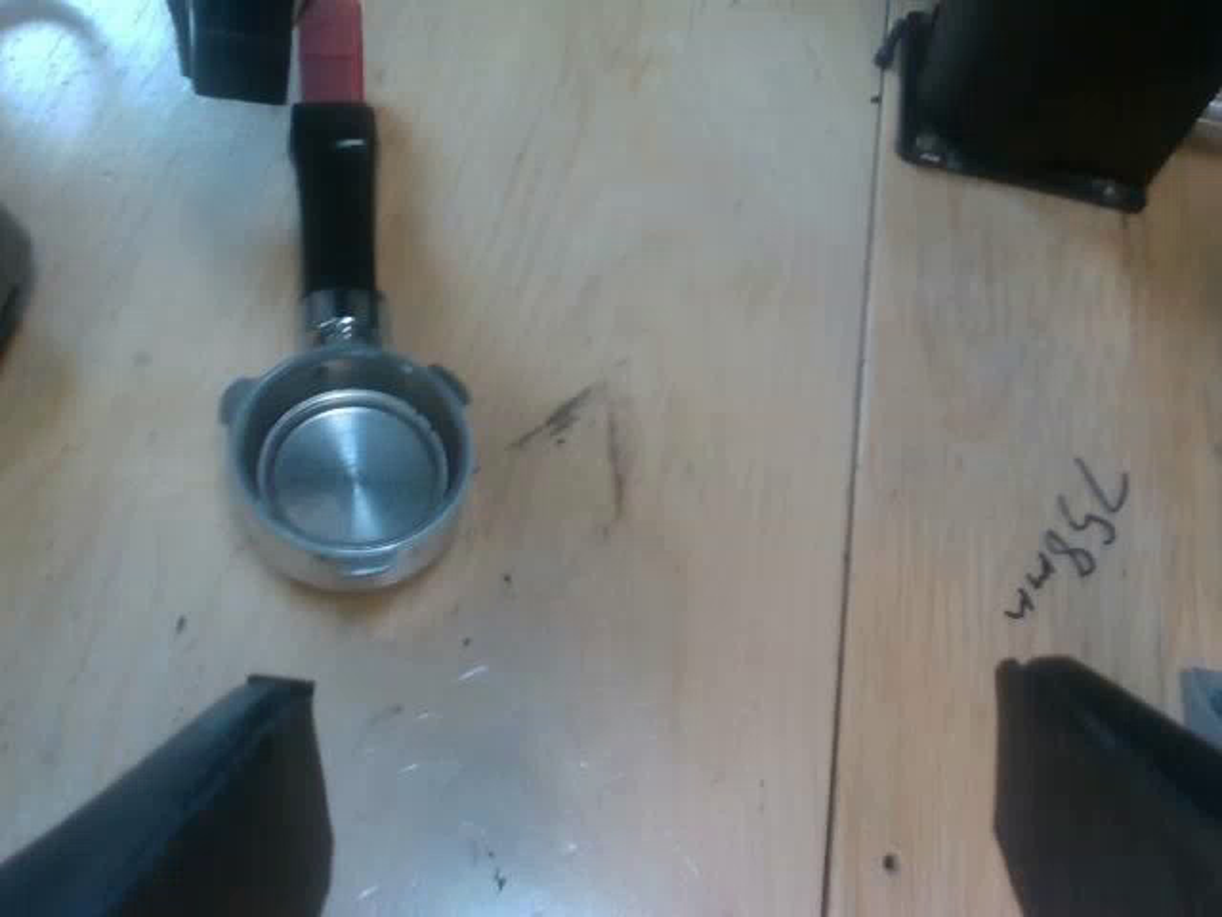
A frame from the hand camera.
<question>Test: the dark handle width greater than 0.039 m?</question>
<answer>No.</answer>
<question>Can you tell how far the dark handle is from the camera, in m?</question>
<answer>0.353 m or so.</answer>
